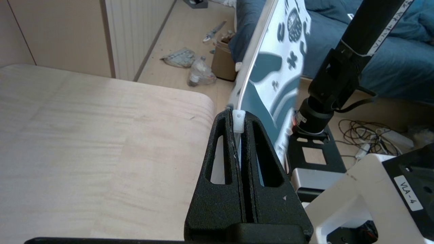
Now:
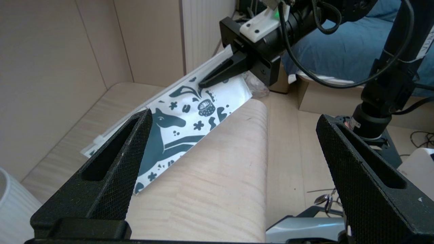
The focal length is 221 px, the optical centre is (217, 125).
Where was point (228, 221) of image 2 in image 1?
out of view
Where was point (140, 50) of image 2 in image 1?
[38, 20]
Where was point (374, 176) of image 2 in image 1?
on the gripper
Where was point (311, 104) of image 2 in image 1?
hidden
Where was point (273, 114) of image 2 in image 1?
[220, 102]
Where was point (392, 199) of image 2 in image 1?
on the gripper
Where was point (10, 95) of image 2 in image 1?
out of view
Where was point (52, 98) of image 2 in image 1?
out of view
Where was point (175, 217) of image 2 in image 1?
out of view
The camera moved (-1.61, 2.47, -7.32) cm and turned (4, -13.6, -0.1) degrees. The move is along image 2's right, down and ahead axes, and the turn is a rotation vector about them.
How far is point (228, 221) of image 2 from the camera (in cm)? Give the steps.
Same point in image 1: out of view, so can't triangulate
Depth ≈ 28.8 cm
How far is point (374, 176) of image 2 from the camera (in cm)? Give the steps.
Same point in image 1: it moves with the camera, so can't triangulate
Depth ≈ 7.8 cm
